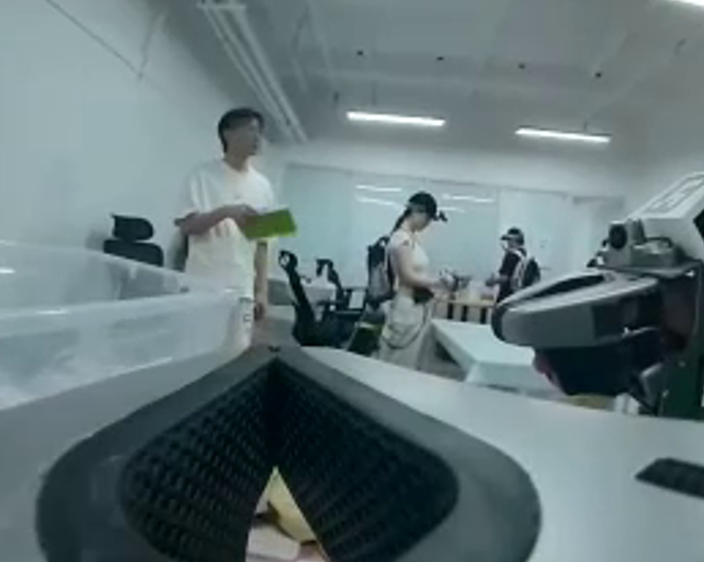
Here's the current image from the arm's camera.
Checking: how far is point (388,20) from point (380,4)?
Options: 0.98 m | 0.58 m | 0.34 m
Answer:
0.34 m
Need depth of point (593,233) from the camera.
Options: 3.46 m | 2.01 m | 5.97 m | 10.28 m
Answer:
5.97 m
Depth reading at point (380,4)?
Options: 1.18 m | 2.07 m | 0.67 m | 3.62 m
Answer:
3.62 m
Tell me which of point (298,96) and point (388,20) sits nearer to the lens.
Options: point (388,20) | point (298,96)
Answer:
point (388,20)
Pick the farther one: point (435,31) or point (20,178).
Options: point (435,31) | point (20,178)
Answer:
point (435,31)
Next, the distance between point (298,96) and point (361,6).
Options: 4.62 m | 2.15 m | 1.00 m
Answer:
2.15 m
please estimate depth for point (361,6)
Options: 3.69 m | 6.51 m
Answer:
3.69 m
